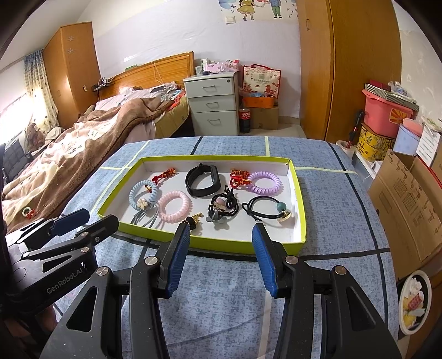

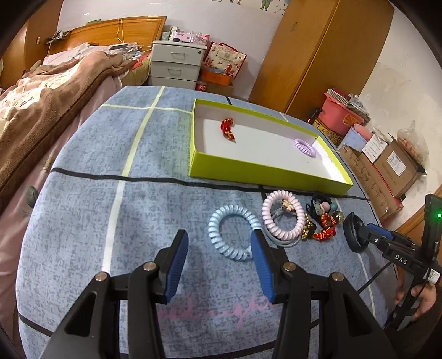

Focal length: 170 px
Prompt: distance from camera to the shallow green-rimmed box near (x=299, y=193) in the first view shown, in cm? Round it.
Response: about 20 cm

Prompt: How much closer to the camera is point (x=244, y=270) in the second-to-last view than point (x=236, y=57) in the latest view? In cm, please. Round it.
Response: 104 cm

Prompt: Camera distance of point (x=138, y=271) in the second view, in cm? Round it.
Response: about 7 cm

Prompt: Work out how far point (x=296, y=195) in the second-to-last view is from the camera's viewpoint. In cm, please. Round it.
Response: about 21 cm

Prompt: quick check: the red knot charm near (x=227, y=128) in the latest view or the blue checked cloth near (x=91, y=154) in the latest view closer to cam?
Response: the blue checked cloth

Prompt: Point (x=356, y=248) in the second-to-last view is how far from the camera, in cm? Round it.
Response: about 15 cm

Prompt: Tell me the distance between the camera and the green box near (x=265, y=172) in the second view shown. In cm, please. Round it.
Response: about 18 cm

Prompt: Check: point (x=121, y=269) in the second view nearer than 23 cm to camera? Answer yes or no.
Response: yes

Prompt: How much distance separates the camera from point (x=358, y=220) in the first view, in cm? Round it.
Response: about 18 cm

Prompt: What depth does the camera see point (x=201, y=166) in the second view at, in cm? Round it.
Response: about 17 cm

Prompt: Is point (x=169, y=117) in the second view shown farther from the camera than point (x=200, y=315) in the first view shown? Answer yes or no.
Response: yes

